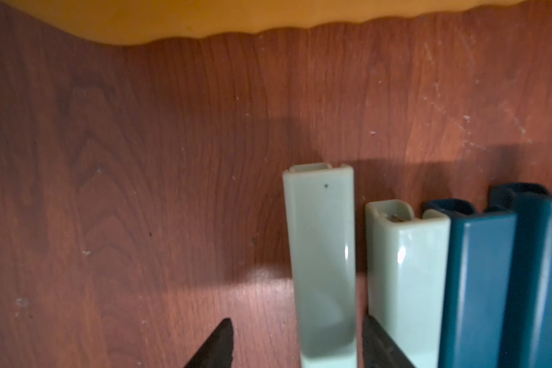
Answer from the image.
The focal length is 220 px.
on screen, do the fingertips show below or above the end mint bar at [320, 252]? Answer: below
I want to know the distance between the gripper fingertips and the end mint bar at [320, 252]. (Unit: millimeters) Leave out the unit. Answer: 31
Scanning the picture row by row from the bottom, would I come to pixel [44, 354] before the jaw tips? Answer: yes
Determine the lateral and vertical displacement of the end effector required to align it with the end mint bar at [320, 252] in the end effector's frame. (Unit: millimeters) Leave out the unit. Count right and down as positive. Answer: (8, -29)
